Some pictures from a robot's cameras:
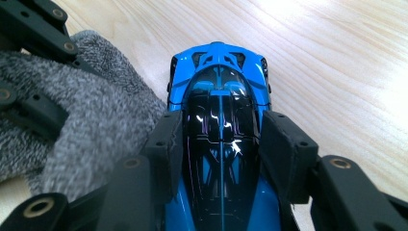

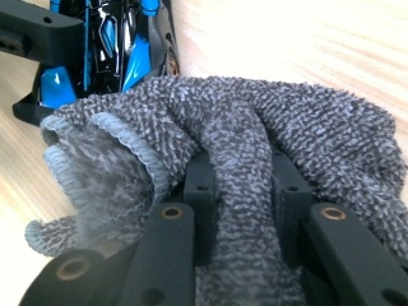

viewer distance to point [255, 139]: 8.0cm.
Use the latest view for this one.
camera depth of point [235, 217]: 7.1cm.
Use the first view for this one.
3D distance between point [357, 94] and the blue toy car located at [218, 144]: 13.1cm.
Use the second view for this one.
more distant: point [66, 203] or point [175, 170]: Point [66, 203].
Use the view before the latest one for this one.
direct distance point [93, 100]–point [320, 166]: 10.2cm.
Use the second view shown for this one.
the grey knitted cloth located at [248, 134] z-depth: 8.1cm.
